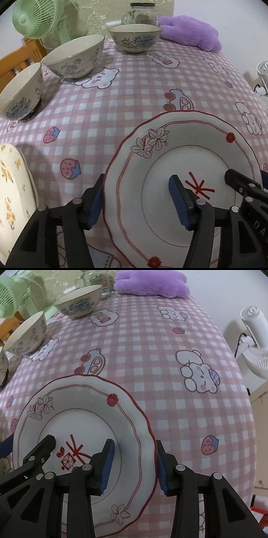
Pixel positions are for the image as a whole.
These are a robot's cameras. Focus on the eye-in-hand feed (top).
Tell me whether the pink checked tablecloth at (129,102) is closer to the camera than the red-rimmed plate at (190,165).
No.
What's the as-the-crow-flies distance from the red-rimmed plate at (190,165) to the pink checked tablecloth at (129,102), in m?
Somewhere around 0.120 metres.
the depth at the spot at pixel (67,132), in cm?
The depth is 16.2 centimetres.
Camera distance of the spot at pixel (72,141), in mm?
I'd say 155 millimetres.
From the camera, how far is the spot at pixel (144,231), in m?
0.091 metres, roughly.
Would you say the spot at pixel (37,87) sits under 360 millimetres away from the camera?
Yes.
